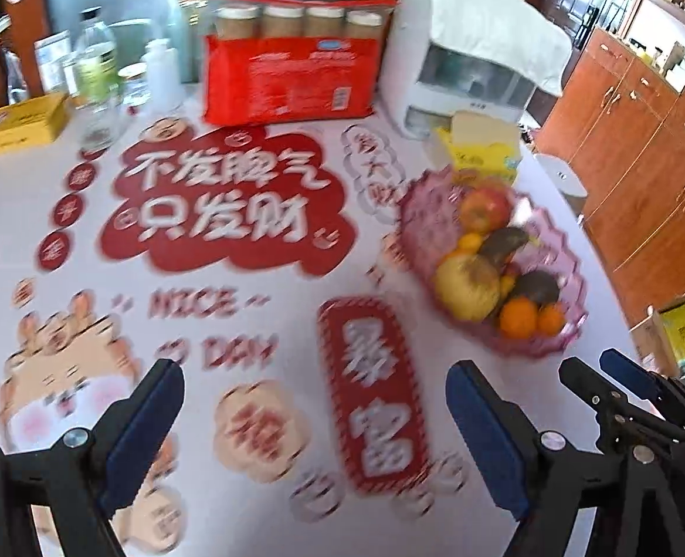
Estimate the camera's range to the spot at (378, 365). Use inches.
14.4 inches
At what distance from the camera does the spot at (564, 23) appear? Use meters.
1.943 meters
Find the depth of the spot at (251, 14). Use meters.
0.388 meters
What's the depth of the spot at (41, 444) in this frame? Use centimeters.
23.1 centimeters
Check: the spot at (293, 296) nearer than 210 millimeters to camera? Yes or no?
no
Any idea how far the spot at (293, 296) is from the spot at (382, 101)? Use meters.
0.435 meters
